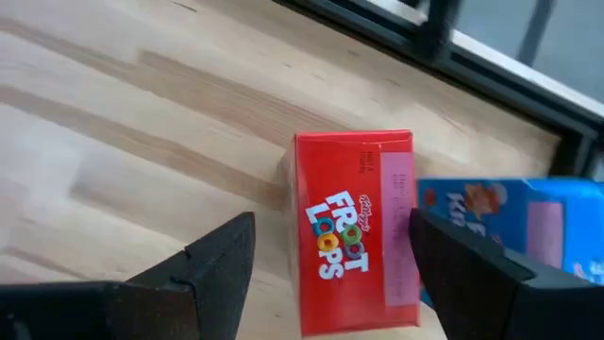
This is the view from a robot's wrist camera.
- the red cereal box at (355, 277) left-right offset from the gripper axis: 0.6 centimetres to the right
- the red cereal box vert. offset from the gripper's centerline, wrist cam: 1.7 centimetres down
